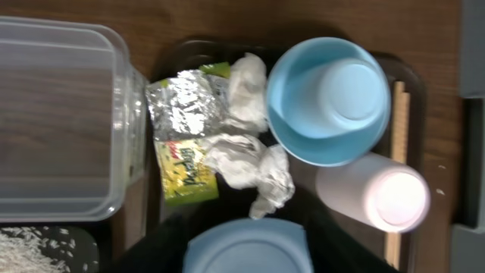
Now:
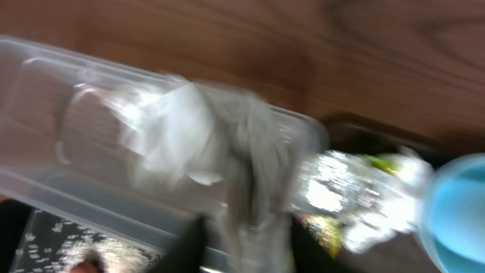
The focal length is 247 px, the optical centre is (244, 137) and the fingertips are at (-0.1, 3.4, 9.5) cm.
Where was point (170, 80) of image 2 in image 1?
out of view
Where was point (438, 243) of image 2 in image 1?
[289, 128]
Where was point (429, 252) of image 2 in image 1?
[279, 138]
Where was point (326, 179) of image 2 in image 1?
[187, 103]
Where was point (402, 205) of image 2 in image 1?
[251, 104]
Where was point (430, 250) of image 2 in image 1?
[281, 136]
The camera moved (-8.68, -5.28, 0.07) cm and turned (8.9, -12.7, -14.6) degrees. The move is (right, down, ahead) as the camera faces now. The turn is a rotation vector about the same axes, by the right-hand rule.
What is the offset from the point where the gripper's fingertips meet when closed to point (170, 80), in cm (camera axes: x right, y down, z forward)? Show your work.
Match in image 1: out of view, so can't triangulate
Depth ≈ 30.9 cm
Right of the camera = (x − centre x) × depth / focal length = (170 − 244) × 30.9 / 247 = -9.3 cm
Down from the camera = (y − centre y) × depth / focal length = (80 − 137) × 30.9 / 247 = -7.1 cm
From the fingertips = (right, down, depth) − fingertips = (-9.3, -7.1, 30.9) − (-0.1, 3.4, 9.5) = (-9.2, -10.5, 21.4) cm
Between the fingers? no
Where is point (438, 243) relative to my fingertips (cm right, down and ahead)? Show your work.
Match in image 1: (289, 128)
Lens distortion: small
Corrected for the turn = (289, 128) rotated by (-8.9, 12.7, 14.6) degrees = (345, 187)
Shift in x = 345 − 438 = -93 px
Pixels from centre = 345 − 244 = 101 px
Depth = (focal length × move right − pixels from centre × move ahead) / shift = (247 × (-8.68) − 101 × 0.07) / (-93) = (-2143.96 − 7.07) / (-93) = -2151.03 / (-93) = 23.1 cm
Right of the camera ≈ 18.4 cm
Down from the camera ≈ 10.1 cm
From the fingertips = (right, down, depth) − fingertips = (18.4, 10.1, 23.1) − (-0.1, 3.4, 9.5) = (18.5, 6.7, 13.6) cm
Between the fingers? no
